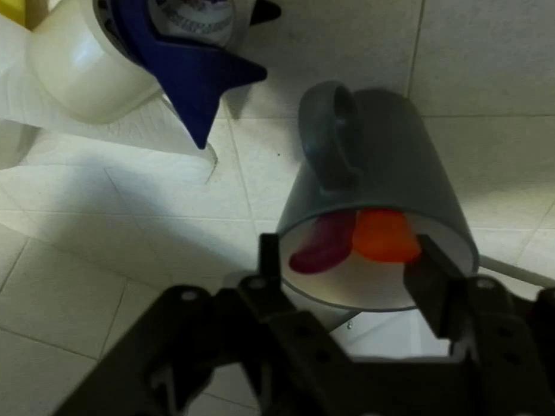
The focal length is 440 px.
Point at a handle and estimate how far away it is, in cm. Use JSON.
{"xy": [328, 114], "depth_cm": 17.3}
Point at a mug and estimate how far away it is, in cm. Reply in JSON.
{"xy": [371, 168], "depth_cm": 18.3}
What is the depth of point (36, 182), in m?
0.365
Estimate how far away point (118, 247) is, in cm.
43.3
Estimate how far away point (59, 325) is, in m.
0.428
